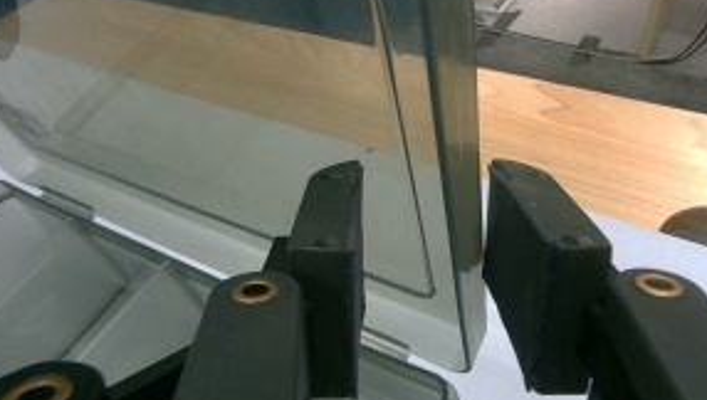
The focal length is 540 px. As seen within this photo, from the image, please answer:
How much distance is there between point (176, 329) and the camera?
183mm

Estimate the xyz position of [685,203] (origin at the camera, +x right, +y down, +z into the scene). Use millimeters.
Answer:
(145, 2, 224)

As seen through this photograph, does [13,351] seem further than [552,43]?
No

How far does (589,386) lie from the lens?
0.269ft

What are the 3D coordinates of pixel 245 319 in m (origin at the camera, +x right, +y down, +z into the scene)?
(-0.013, 0.015, 0.066)

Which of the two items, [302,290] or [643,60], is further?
[643,60]

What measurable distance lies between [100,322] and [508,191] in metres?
0.181

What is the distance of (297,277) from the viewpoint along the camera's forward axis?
0.253ft

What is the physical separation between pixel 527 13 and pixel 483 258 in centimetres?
159.4

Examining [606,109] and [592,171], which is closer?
[592,171]

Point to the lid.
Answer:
[198,85]

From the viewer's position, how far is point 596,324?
75 mm

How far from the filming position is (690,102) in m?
1.157

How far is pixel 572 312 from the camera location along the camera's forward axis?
0.078 meters

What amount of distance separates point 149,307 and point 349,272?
115 mm

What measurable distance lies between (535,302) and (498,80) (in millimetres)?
244

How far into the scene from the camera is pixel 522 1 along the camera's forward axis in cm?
157.9

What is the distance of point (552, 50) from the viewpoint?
1.391m
